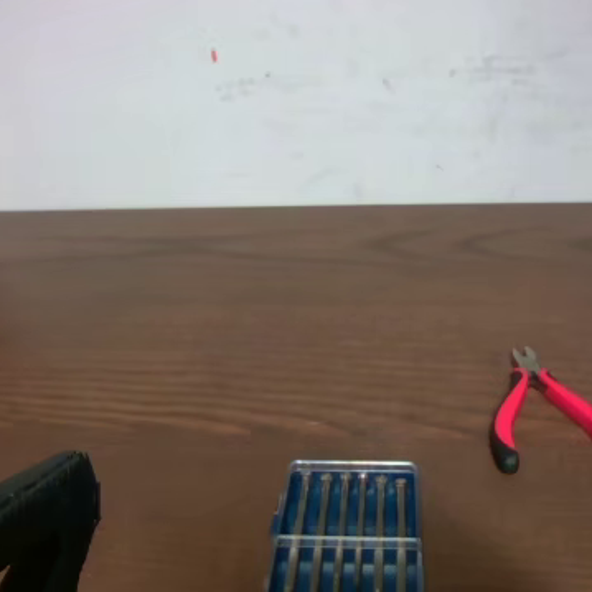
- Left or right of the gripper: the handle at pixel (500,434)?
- Right.
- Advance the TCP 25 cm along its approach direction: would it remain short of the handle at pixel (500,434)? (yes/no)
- No.
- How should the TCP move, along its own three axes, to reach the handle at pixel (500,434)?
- Right: 8.0 cm, down: 13.2 cm and forward: 16.7 cm.
